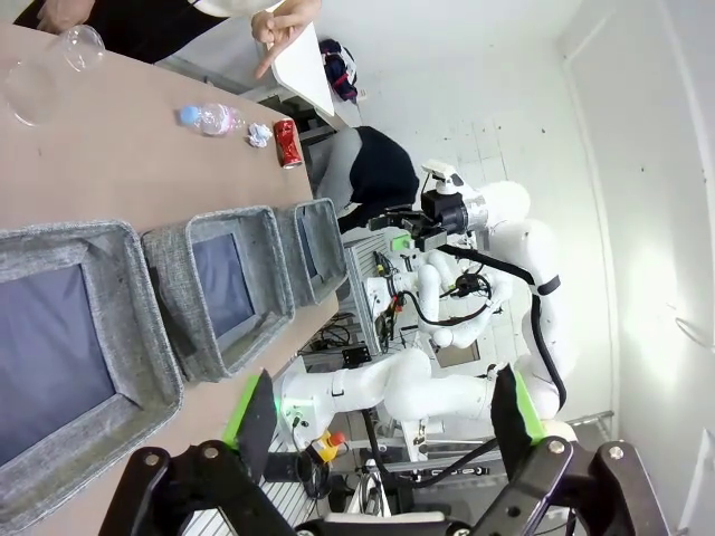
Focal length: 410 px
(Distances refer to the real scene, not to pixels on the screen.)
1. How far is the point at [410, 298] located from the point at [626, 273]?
73.4in.
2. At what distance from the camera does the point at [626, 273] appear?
110.8in.
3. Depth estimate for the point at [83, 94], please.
15.7in.
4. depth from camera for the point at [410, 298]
101.6in.
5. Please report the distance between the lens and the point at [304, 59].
54.2in.
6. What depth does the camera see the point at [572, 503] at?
3.4in.
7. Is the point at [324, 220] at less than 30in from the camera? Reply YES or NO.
NO.
